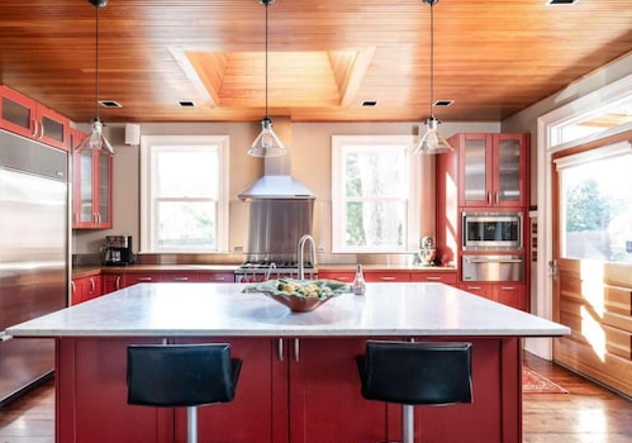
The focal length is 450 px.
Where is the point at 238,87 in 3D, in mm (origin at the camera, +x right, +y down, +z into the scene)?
(-785, -1344, 4516)

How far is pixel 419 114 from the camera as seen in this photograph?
5160mm

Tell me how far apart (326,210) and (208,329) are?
12.4ft

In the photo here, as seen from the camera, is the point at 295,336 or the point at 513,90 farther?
the point at 513,90

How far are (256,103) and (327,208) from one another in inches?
59.7

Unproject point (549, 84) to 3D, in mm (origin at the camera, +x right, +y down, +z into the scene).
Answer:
(2104, -1240, 4197)

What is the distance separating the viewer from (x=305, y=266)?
4.98 meters

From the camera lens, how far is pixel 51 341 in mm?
3574

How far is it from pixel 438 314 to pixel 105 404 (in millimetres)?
1645

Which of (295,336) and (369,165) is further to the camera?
(369,165)

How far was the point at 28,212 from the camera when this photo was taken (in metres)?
3.29

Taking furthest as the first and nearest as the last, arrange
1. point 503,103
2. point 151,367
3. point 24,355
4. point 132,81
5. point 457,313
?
point 503,103, point 132,81, point 24,355, point 457,313, point 151,367

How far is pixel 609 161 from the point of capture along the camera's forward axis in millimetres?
3768

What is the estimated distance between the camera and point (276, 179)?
4.94 m

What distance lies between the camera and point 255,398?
7.01 ft

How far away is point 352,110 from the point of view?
4.91 m

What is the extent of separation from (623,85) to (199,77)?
3.35 meters

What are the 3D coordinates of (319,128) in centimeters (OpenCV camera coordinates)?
(4, -112, 543)

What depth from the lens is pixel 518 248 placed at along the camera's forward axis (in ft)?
15.9

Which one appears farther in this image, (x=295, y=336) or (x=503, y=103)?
(x=503, y=103)

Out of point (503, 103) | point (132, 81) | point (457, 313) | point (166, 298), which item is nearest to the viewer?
point (457, 313)

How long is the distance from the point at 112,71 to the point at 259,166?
2.08 meters

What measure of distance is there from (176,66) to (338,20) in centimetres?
146
